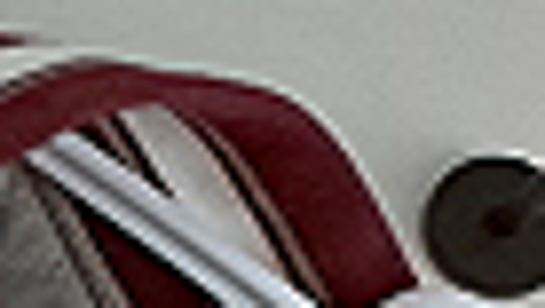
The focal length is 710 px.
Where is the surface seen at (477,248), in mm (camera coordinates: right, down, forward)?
(69, 32, 243)

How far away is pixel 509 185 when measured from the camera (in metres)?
0.25

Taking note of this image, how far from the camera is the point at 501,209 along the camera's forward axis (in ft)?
0.79

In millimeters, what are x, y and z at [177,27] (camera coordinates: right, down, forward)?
(-35, -46, 263)

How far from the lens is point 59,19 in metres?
0.26

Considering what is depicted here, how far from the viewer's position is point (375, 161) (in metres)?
0.25

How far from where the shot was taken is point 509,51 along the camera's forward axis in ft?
0.87

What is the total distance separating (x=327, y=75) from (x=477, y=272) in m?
0.09

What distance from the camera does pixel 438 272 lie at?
24.6 cm

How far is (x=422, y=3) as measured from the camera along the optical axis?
268 millimetres

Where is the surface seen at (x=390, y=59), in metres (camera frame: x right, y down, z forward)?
(0.042, -0.034, 0.262)

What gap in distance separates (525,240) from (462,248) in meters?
0.02

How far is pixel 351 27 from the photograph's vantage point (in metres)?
0.27

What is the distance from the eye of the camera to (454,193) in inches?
9.70
